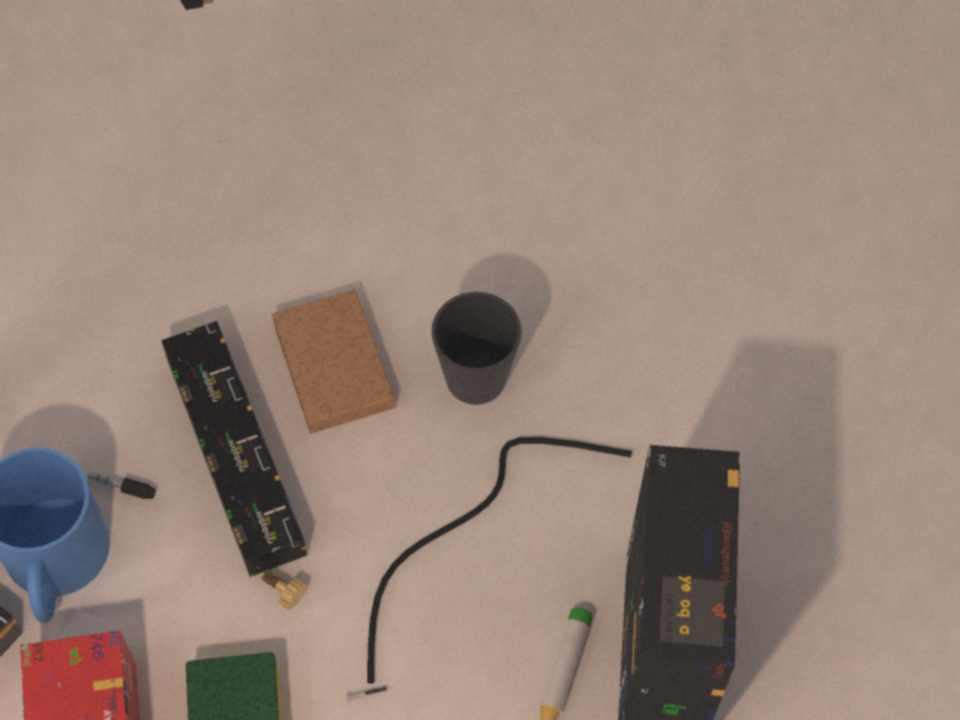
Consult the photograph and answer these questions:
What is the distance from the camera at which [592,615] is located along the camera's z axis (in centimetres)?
146.6

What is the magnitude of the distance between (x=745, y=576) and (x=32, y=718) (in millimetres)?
543

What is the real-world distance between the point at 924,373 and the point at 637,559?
36.0 centimetres

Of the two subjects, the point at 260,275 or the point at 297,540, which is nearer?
the point at 297,540

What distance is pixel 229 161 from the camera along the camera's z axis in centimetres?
165.1

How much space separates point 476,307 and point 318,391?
14.3cm

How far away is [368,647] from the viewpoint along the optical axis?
144.8 centimetres

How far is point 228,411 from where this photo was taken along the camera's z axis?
4.924ft

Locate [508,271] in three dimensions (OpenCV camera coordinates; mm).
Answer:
(24, -74, 1603)

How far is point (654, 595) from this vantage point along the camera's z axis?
1.257 metres

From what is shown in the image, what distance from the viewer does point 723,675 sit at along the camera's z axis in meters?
1.257

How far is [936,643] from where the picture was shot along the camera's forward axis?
4.783 feet

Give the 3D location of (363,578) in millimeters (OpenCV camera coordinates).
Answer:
(-90, 168, 1478)

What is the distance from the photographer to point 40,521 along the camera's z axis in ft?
4.900

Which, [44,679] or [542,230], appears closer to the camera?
[44,679]

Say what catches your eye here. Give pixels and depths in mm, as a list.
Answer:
- cup [476, 344]: 1555 mm
- bolt [286, 589]: 1449 mm

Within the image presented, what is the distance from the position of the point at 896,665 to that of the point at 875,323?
293 millimetres

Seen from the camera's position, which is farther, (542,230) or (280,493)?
(542,230)
